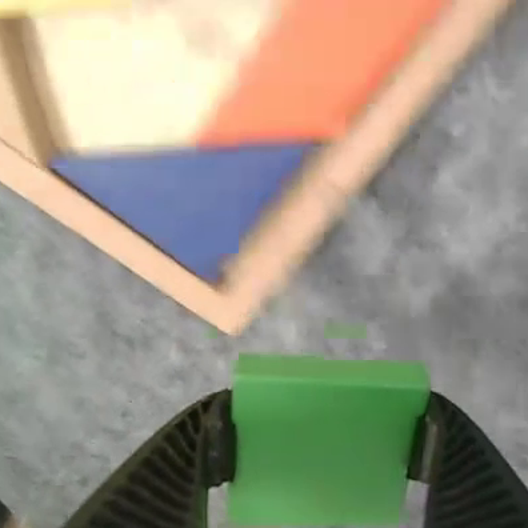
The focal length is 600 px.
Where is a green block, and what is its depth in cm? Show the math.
Position in the image: (326, 427)
Endpoints: (237, 439), (410, 445)
Size in the image = sqrt((410 - 237)^2 + (445 - 439)^2) = 173 px
Real size ≈ 3.6 cm
Distance from the camera = focal length * real size / size in the image = 600 * 3.6 / 173 = 12.5 cm
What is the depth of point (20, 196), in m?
0.164
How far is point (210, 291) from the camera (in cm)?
16.5
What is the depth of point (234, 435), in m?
0.121
